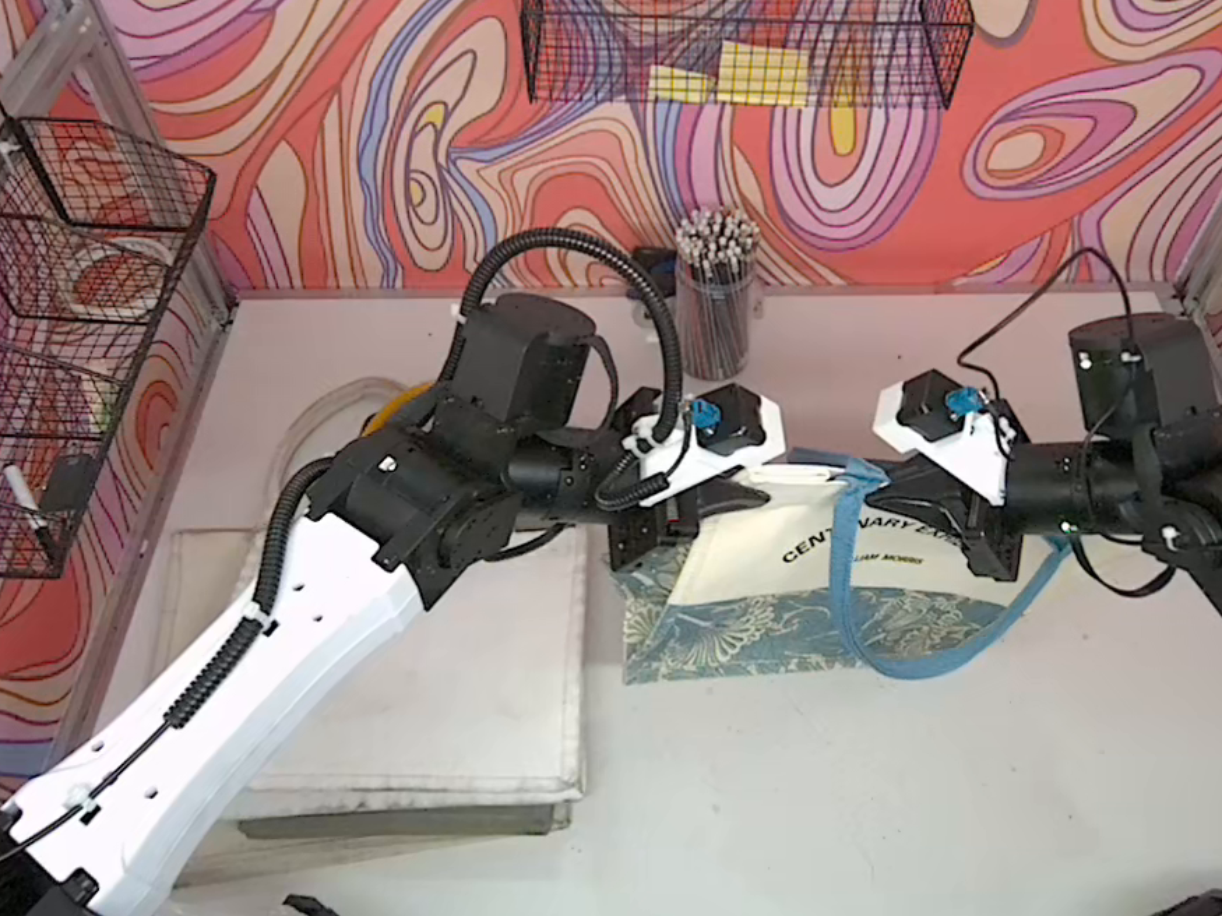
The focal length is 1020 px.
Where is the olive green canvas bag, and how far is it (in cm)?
(348, 821), 80.7 cm
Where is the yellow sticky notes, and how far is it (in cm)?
(746, 73), 93.3 cm
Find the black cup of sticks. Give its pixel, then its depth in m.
(719, 249), 1.017 m
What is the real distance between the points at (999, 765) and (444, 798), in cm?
46.5
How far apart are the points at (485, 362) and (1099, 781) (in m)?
0.671
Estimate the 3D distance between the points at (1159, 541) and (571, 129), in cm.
76.3
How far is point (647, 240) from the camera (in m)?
1.224
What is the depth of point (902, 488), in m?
0.665
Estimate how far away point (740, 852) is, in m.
0.828
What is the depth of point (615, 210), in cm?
118.7
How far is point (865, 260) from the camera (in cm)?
123.4
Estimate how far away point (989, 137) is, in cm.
111.9
